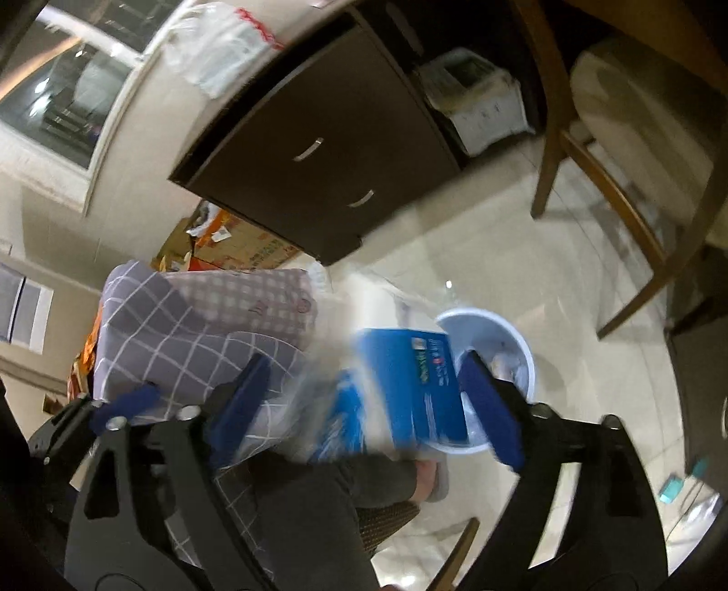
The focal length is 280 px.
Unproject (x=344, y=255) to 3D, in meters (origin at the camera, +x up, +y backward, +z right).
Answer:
(0.086, -0.983, -0.074)

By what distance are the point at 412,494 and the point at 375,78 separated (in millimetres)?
860

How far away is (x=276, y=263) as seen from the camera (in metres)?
1.147

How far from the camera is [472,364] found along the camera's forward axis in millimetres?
101

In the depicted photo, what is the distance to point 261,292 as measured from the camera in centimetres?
41.0

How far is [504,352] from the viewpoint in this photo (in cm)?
57.5

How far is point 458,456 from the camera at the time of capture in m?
0.577

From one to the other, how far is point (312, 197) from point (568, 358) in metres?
0.774

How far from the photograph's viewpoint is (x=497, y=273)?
0.678 metres

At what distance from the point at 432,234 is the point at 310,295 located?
46.3 centimetres

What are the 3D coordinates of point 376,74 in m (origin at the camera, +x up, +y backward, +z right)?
(0.414, -0.454, 0.022)

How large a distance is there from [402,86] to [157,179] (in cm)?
105.4

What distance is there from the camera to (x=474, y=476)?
0.534 m

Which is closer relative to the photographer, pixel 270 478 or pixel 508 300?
pixel 270 478

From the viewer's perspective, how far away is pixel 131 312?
21.8 cm

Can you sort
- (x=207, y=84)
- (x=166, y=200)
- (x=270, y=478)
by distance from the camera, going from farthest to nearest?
(x=166, y=200) > (x=207, y=84) > (x=270, y=478)

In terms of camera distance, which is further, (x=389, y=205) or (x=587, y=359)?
(x=389, y=205)

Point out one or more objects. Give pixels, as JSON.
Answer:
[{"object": "carton", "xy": [410, 387]}]
